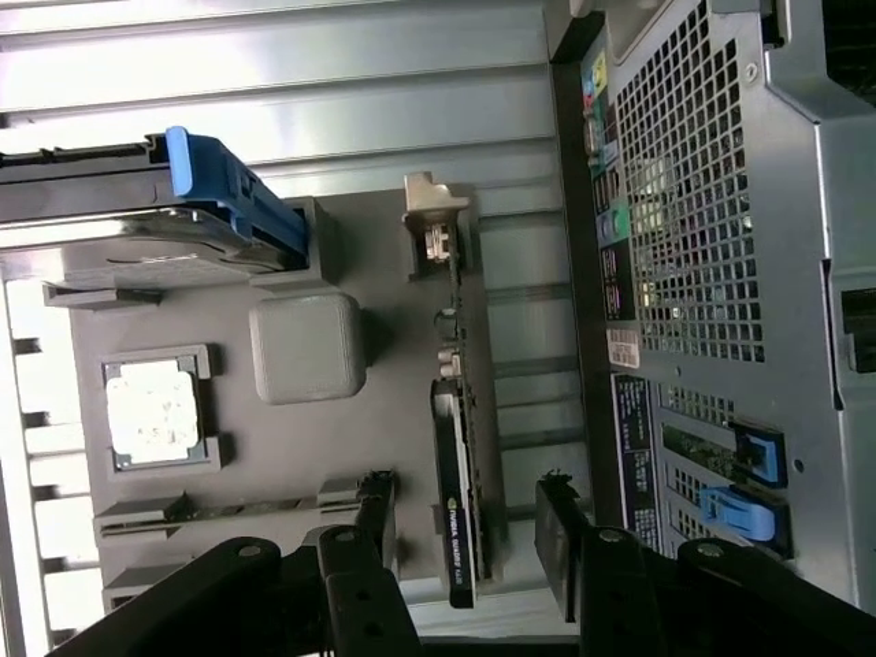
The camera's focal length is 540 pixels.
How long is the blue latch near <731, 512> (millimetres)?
It's about 24 mm long.

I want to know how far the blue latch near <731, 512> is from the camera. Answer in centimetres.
Looks like 16.4 cm.

